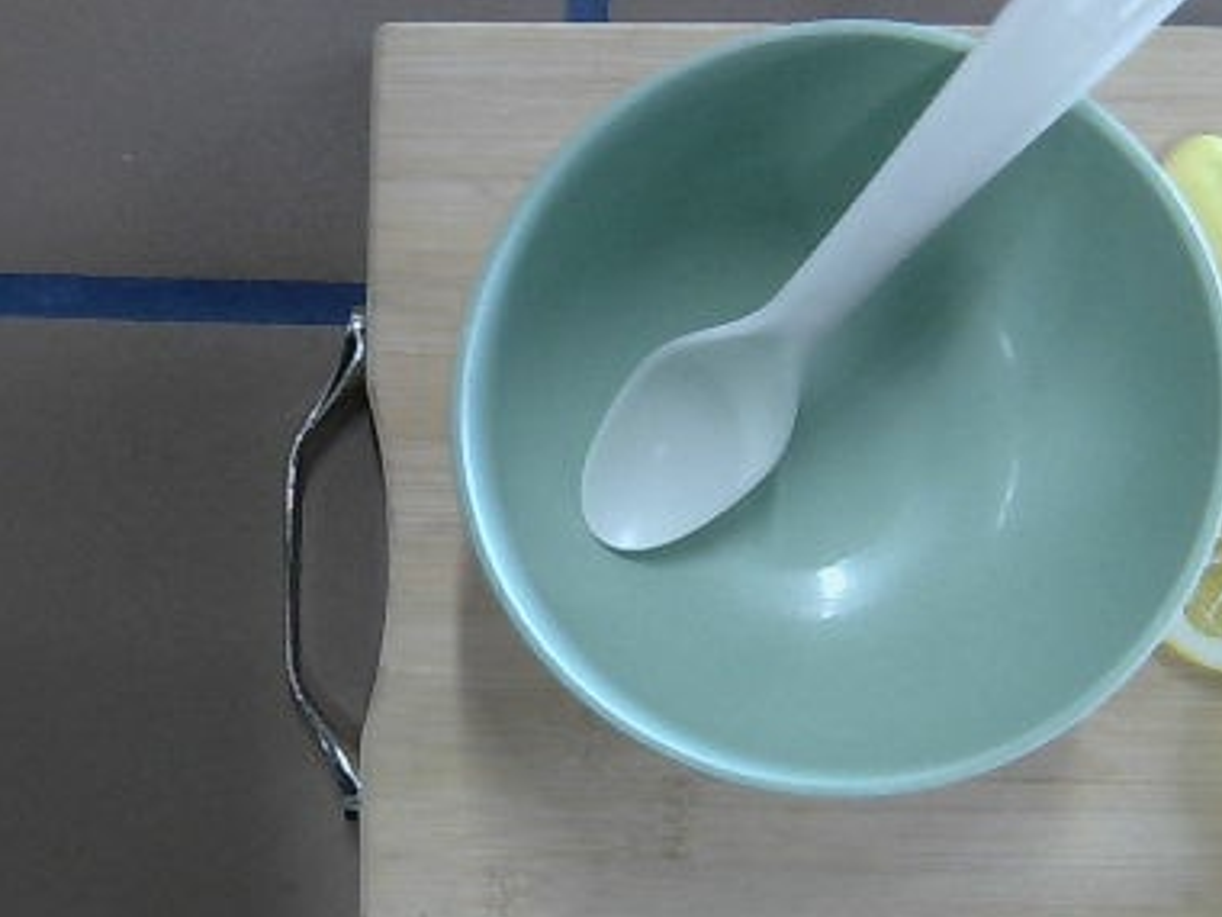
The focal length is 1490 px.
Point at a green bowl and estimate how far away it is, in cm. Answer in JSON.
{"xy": [975, 542], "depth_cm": 30.3}
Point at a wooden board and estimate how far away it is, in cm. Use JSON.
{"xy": [590, 912], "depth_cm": 34.2}
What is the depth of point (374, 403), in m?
0.338
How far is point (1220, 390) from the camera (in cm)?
26.1
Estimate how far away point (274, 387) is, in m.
0.350
